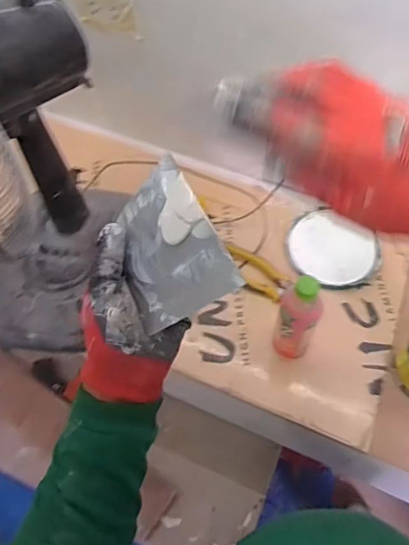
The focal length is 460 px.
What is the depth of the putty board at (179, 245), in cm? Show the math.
Edge pixels: (159, 162), (235, 292)
Physical size ≈ 13.0 cm
Size in the image = √((235 - 159)² + (292 - 162)²) = 151 px
Depth = focal length · physical size / size in the image = 460 · 13.0 / 151 = 39.6 cm
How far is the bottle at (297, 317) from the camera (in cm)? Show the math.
Edge pixels: (307, 276), (290, 359)
Physical size ≈ 12.3 cm
Size in the image = √((307 - 290)² + (359 - 276)²) = 85 px
Depth = focal length · physical size / size in the image = 460 · 12.3 / 85 = 66.6 cm
